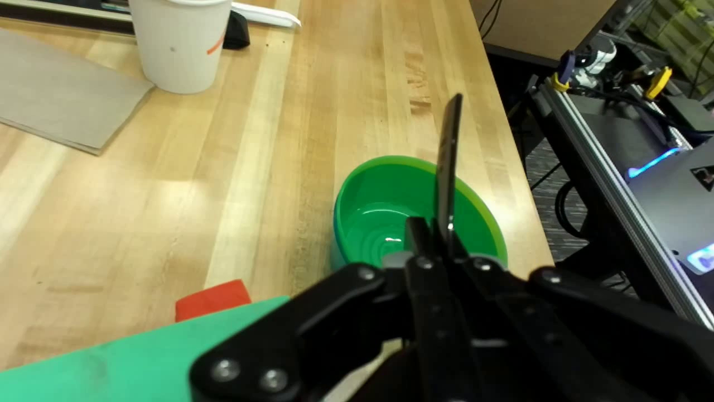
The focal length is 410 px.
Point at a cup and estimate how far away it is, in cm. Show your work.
Location: (179, 25)
Endpoints: (138, 46), (221, 46)
Span in pixels = 221 - 138 = 83 px
True span ≈ 6.2 cm
Depth = focal length × true span / span in pixels = 410 × 6.2 / 83 = 30.6 cm
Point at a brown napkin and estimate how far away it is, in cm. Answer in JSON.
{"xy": [70, 99], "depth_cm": 30.7}
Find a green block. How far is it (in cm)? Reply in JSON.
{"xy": [132, 369], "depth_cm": 15.3}
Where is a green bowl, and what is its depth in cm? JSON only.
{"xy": [385, 194], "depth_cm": 31.5}
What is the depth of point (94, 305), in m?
0.237
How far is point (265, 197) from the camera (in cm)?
31.7
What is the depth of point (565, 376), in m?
0.074
